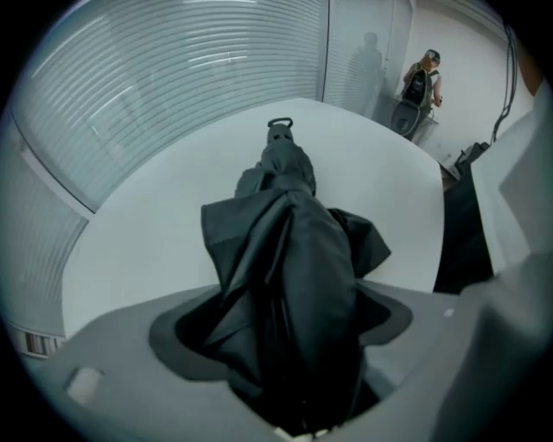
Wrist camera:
Prompt: Give me the depth of the surface at (313, 101).
Response: 18.7 in

